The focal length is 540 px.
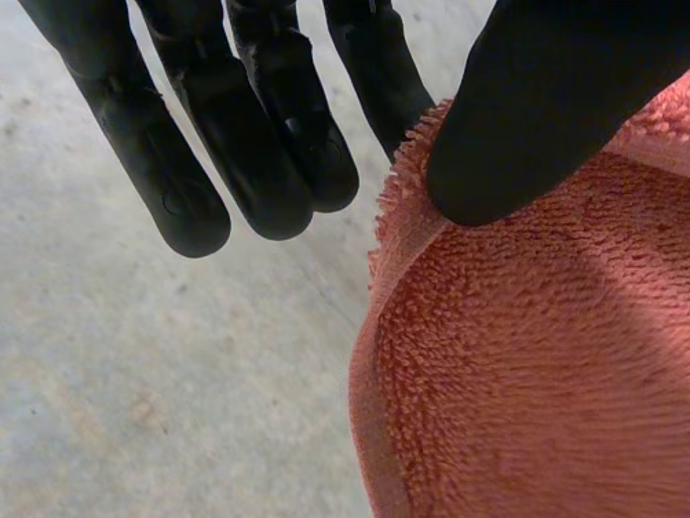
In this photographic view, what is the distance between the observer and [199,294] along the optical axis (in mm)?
634

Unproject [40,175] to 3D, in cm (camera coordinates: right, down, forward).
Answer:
(-36.1, -9.9, 63.0)

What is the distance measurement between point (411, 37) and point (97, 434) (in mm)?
655

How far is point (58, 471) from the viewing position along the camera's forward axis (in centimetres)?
56.5

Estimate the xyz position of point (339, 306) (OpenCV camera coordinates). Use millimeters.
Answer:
(-7, 58, 664)

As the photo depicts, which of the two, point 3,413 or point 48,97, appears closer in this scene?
point 3,413

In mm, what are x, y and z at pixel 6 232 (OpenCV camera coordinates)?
(-388, -31, 608)

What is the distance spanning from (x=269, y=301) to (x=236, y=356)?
75mm

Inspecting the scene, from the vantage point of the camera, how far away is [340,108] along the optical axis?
0.726 m

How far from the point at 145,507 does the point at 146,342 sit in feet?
0.571

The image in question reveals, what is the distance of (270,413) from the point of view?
620mm

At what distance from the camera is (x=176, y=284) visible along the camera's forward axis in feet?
2.073

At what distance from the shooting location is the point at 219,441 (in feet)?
1.976

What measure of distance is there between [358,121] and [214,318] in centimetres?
32.1

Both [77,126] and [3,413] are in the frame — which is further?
[77,126]

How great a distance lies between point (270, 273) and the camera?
65.7 centimetres

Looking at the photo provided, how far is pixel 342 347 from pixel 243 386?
0.124m

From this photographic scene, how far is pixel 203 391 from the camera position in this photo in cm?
61.1

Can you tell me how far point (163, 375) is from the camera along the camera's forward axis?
0.607 metres

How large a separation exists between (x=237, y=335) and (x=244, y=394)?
0.068m

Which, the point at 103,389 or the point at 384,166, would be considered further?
the point at 384,166
